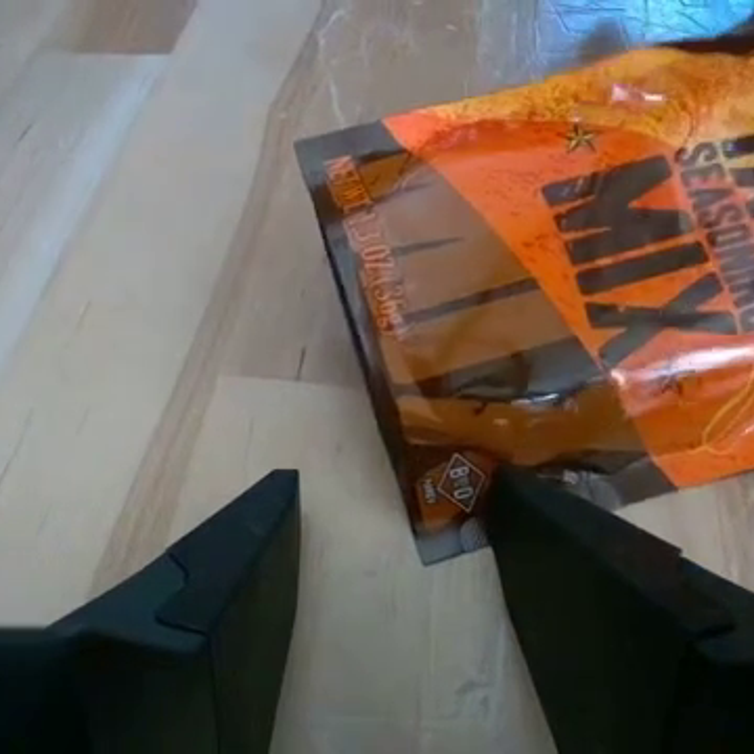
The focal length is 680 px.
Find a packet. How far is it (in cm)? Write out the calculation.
Location: (652, 241)
Edges: (616, 56), (733, 474)
Span in the image = sqrt((733 - 616)^2 + (474 - 56)^2) = 434 px
Real span ≈ 6.6 cm
Distance = focal length * real span / span in the image = 680 * 6.6 / 434 = 10.3 cm
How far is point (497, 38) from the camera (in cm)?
16.9
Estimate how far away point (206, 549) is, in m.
0.074
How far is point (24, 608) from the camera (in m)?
0.099
